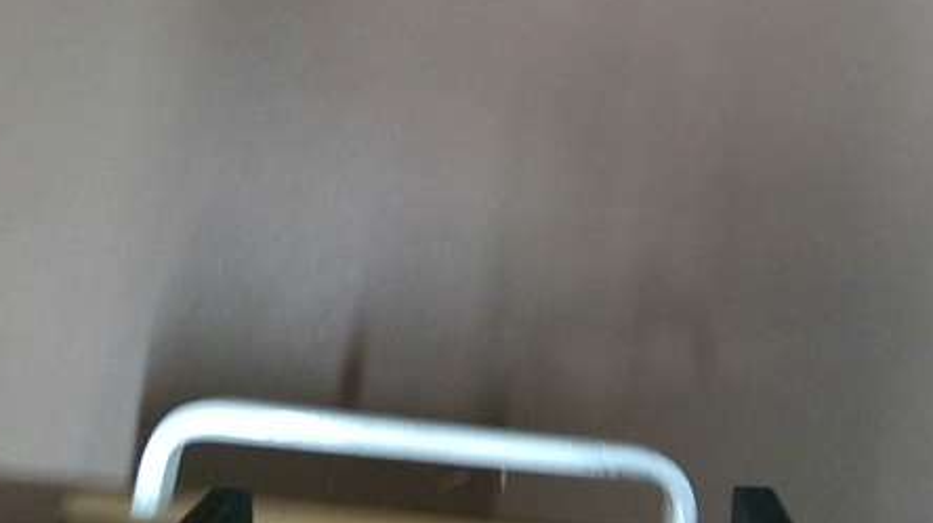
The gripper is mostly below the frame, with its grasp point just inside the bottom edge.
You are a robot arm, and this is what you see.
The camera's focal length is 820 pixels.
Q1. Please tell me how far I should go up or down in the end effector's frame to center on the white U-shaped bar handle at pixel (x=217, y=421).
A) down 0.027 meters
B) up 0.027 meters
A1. A

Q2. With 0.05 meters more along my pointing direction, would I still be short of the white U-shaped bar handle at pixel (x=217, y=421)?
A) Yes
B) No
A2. A

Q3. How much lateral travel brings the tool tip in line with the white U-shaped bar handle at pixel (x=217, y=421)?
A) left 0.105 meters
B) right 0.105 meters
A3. A

